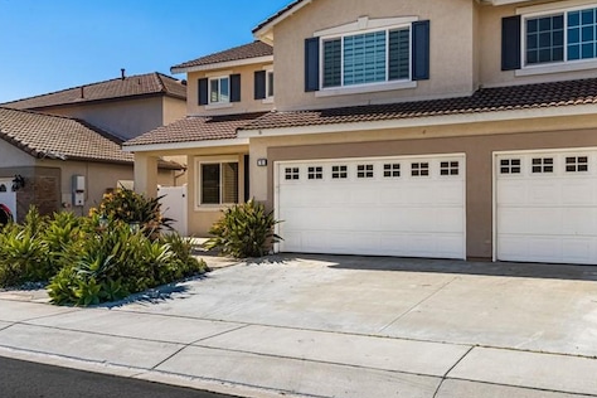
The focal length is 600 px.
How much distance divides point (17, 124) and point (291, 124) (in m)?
14.0

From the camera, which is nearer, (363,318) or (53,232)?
(363,318)

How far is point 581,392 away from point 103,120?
25219 millimetres

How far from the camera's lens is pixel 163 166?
2495 cm

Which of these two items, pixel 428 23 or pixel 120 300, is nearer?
pixel 120 300

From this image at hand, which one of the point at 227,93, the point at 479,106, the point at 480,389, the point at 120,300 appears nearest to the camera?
the point at 480,389

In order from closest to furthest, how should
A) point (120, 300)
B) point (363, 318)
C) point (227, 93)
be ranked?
point (363, 318) → point (120, 300) → point (227, 93)

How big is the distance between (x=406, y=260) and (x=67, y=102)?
2091 cm

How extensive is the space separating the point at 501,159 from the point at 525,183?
2.39ft

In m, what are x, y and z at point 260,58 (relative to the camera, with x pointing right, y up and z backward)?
(-1.28, 4.72, -20.12)

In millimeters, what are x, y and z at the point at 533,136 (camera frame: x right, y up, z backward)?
(4933, 1308, -12334)

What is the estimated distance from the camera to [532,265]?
12302 mm

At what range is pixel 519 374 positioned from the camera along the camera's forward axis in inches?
236

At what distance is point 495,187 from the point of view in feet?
42.2

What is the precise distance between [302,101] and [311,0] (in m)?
2.71

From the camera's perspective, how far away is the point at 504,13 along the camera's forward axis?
14105mm

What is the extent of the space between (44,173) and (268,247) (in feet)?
33.8

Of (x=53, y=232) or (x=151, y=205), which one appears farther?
(x=151, y=205)

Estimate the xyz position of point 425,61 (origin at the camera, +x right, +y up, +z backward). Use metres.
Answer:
(3.11, 3.39, -14.49)

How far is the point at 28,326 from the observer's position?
354 inches

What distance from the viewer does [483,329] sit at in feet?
25.4

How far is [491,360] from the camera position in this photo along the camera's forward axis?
6.45 meters

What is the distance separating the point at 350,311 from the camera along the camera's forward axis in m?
9.04
